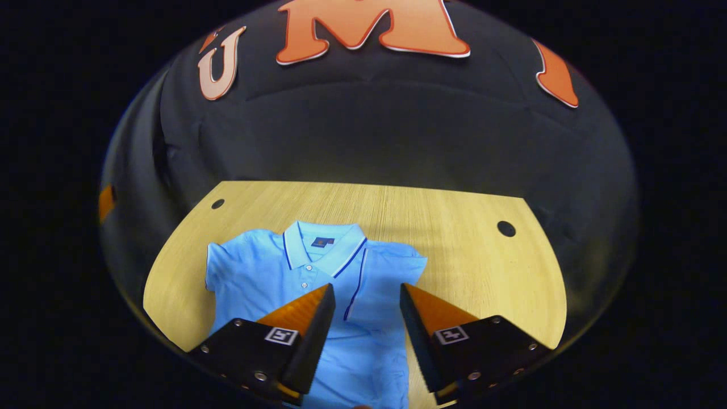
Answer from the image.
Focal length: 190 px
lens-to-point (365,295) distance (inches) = 9.6
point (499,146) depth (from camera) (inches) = 11.6
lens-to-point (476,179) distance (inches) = 15.1
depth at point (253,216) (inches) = 15.7
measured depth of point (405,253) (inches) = 12.0
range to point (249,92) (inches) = 11.1
